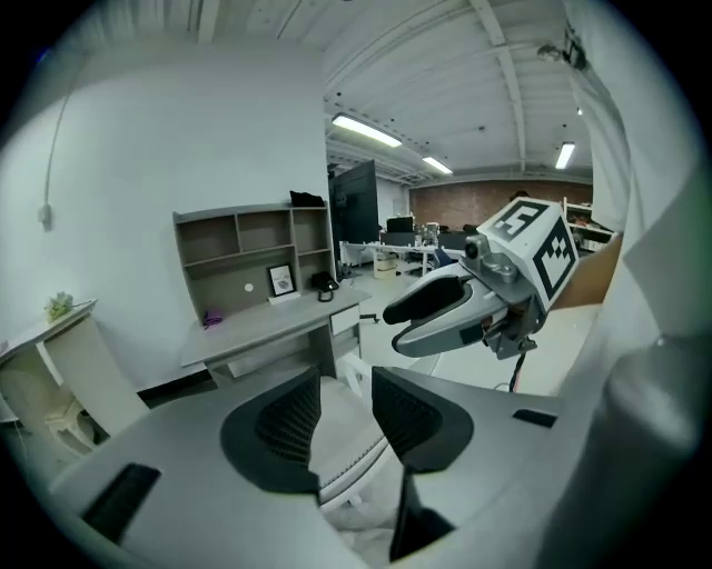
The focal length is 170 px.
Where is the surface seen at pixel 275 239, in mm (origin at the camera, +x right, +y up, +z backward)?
(-498, 287, -978)

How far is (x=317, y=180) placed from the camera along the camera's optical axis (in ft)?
3.499

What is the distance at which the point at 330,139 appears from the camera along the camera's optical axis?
235.4 cm

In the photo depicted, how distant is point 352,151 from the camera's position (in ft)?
9.364

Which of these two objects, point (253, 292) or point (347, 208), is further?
point (347, 208)

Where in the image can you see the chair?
(346,437)

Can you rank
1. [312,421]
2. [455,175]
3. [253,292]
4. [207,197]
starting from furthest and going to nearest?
[455,175]
[253,292]
[207,197]
[312,421]

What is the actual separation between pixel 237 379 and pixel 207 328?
16.75 inches

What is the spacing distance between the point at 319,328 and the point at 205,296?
70.9 centimetres

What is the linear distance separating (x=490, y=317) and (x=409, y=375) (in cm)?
7.6

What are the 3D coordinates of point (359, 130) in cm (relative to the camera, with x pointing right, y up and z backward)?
(6.9, 200.0, -171.1)

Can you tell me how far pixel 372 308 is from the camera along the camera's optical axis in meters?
2.363

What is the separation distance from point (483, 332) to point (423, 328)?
0.048m

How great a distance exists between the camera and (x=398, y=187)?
4.888m

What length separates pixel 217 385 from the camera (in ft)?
1.852

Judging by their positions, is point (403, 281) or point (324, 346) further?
point (403, 281)

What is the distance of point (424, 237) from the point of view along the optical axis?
273.9 cm

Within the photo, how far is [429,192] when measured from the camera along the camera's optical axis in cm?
485.1
